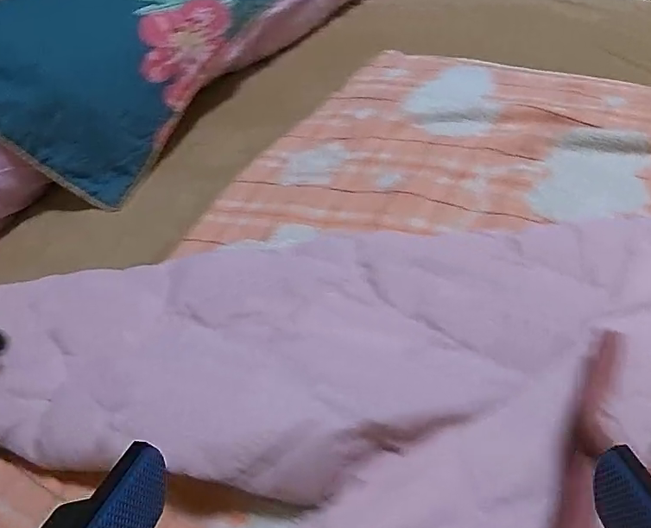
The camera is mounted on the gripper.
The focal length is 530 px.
Is the surface at (240,128) located more distant from the camera compared to the surface at (249,349)?
yep

Compute the depth of the surface at (477,346) in camera coordinates. Report lengths in inches. A rough figure will do. Don't use digits.
ten inches

Which is at less depth: the surface at (533,454) or the surface at (149,342)?
the surface at (533,454)

What's the depth of the surface at (72,314) in this frame? Report lengths in inches. A rough figure will do. Don't use digits.
fourteen inches

